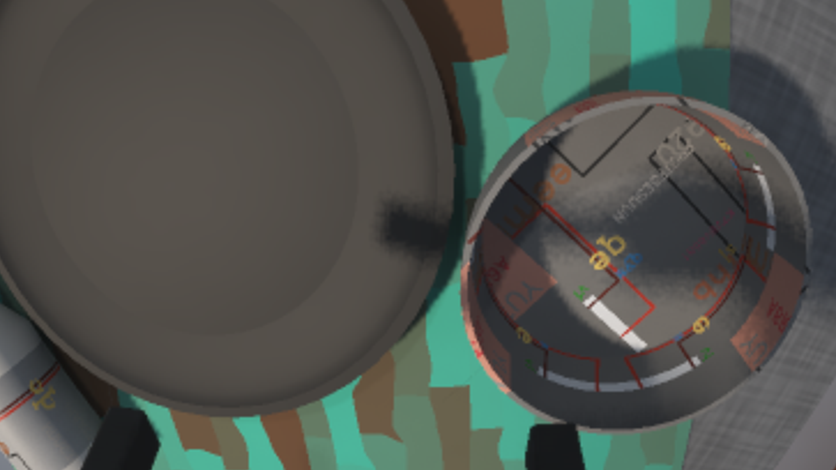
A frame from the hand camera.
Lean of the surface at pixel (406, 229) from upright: 67°
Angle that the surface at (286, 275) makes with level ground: 0°
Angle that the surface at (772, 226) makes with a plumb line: 8°
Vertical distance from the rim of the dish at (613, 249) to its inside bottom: 36mm
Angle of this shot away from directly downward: 21°
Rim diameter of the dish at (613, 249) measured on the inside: 97mm
